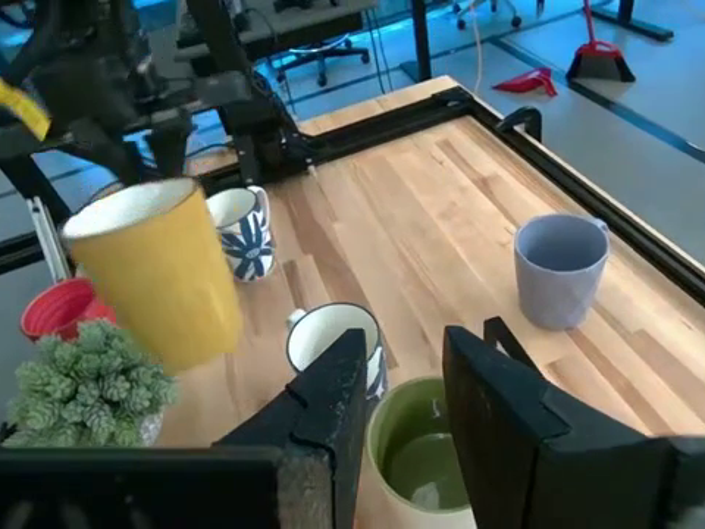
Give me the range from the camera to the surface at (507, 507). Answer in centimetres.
6.9 centimetres
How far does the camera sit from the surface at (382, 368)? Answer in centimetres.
43.1 centimetres
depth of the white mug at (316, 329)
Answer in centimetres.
45.1 centimetres
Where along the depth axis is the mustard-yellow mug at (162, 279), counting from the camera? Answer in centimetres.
30.5 centimetres
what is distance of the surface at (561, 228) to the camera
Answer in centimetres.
50.0 centimetres
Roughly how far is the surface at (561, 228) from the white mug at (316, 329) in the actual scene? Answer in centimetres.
27.8 centimetres
